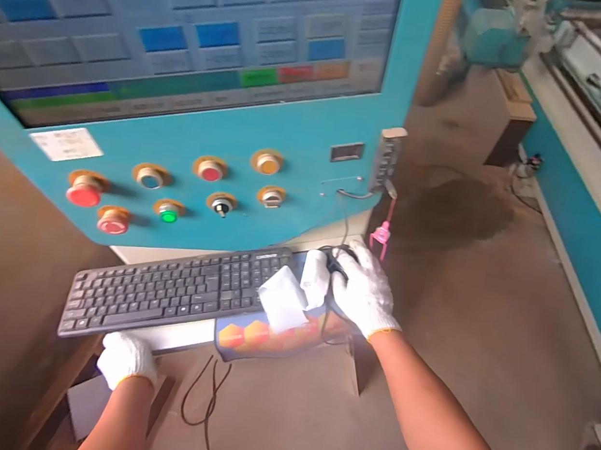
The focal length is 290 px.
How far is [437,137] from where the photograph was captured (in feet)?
7.82

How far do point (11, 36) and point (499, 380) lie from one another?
1.96m

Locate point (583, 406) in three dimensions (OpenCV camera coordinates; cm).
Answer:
(120.7, 77.3, 124.9)

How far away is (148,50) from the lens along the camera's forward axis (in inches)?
11.48

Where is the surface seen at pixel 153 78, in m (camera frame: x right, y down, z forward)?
(-0.158, -0.158, 0.314)

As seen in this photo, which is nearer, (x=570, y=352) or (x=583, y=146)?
(x=570, y=352)

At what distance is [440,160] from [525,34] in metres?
0.91

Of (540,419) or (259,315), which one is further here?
(540,419)

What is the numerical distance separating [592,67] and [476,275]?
1.26 metres

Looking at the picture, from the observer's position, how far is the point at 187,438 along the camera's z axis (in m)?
1.24

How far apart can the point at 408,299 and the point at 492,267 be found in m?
0.51

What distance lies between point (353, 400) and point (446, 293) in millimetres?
873

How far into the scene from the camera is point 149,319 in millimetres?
538

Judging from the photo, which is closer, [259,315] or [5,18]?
[5,18]

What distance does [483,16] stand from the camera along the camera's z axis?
2.03 m

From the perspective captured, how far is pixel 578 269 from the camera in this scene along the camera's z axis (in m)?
1.50

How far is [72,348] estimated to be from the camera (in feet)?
4.34

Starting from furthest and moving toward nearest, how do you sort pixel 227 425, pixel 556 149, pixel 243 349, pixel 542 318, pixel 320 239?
pixel 556 149, pixel 542 318, pixel 227 425, pixel 320 239, pixel 243 349

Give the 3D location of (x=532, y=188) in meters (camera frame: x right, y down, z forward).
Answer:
(1.472, -0.232, 1.859)

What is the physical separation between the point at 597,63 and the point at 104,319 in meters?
2.40

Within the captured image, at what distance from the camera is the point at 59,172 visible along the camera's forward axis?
0.42 meters

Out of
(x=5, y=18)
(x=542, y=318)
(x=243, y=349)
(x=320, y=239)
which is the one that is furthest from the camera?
(x=542, y=318)

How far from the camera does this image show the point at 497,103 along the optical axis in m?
2.00
